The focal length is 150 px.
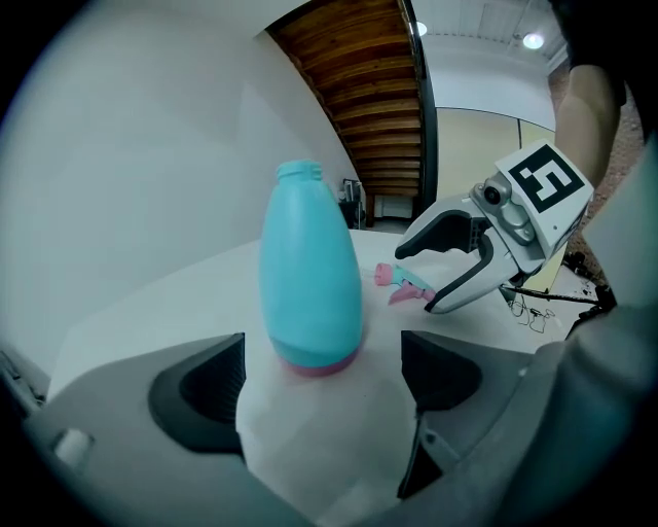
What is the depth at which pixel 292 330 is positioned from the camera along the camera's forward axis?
0.09m

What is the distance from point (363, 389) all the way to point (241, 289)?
220 millimetres

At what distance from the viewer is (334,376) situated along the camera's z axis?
106 mm

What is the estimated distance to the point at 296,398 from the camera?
9.1cm

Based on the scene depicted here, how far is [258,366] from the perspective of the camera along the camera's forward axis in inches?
4.52

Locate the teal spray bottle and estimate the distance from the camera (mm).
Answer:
[307, 277], 87 mm

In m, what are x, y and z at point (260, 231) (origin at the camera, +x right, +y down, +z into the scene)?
(-0.571, -0.248, 1.241)

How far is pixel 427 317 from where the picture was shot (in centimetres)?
14.8

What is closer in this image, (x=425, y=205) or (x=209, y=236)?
(x=209, y=236)

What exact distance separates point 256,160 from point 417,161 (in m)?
2.37

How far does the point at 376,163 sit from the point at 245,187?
2251 millimetres

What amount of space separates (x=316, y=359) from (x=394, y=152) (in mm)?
2726

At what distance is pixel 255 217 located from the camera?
117.1 centimetres

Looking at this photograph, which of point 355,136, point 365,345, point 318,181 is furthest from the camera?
point 355,136

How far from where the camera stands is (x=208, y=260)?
338 millimetres

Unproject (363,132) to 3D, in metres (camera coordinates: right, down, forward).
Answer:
(0.482, -1.753, 1.739)

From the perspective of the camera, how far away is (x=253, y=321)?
0.548ft

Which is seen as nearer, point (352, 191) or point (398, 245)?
point (398, 245)
